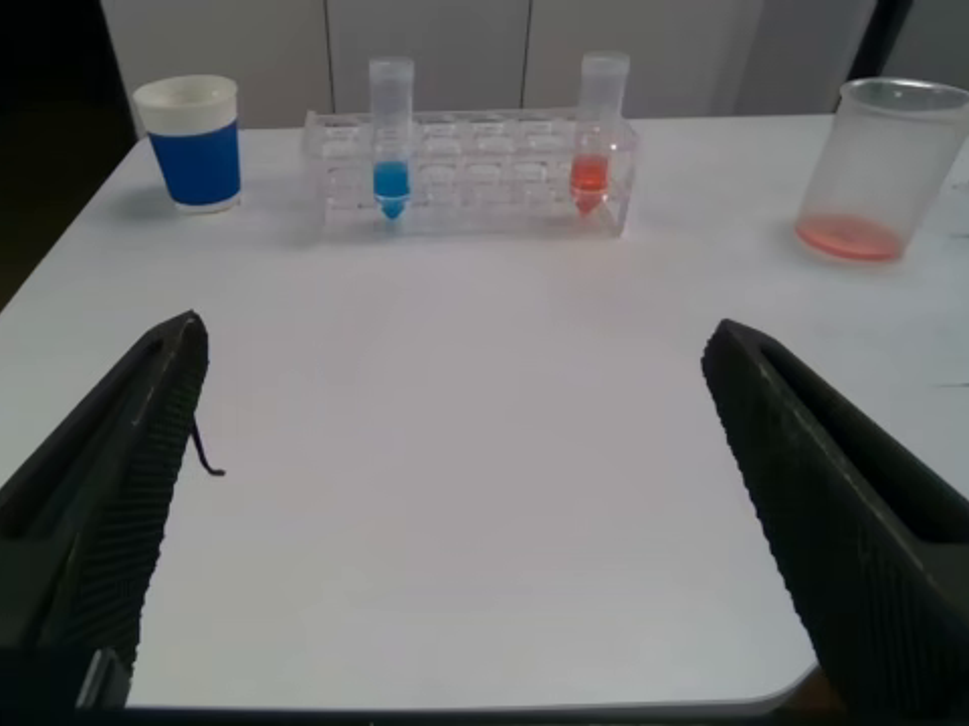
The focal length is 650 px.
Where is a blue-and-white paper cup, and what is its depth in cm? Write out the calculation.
Location: (188, 101)
Endpoints: (183, 78), (191, 212)
Apparent size = √((191 - 183)² + (212 - 78)²) = 134 px
Actual size ≈ 10.7 cm
Distance from the camera = focal length · actual size / apparent size = 650 · 10.7 / 134 = 51.9 cm
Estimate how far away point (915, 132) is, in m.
0.40
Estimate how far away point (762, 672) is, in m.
0.24
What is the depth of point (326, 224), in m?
0.50
